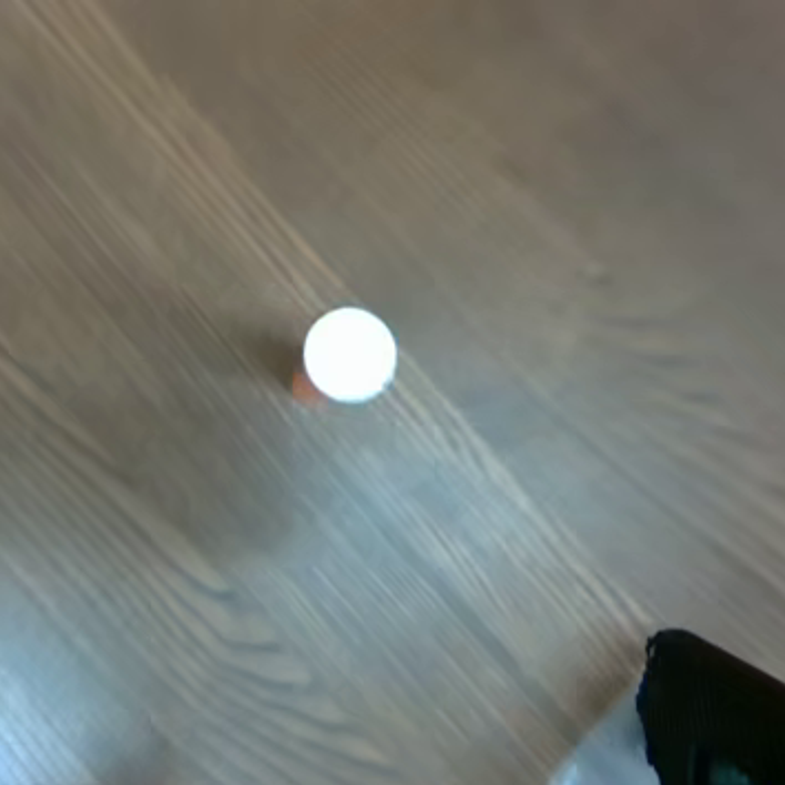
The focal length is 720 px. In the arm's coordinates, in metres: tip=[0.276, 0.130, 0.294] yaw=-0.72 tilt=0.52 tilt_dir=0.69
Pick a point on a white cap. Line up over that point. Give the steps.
White cap: at (349, 351)
Spot straight below the gripper: (243, 494)
Offset right in the picture ≈ 0.036 m
Offset up in the picture ≈ 0.062 m
Picture right, in the arm's axes = (cos(yaw), sin(yaw)) = (cos(-0.72), sin(-0.72)) = (0.752, -0.659)
Picture up, in the arm's axes = (-sin(yaw), cos(yaw)) = (0.659, 0.752)
Move = offset right · picture right + offset up · picture up = 0.036 · (0.752, -0.659) + 0.062 · (0.659, 0.752) = (0.068, 0.023) m
New position = tip + move = (0.276, 0.130) + (0.068, 0.023) = (0.344, 0.153) m
Distance to move = √(0.068² + 0.023²) = 0.072 m
Lined up before moving (within 0.02 m)? 0.072 ≥ 0.02, so no
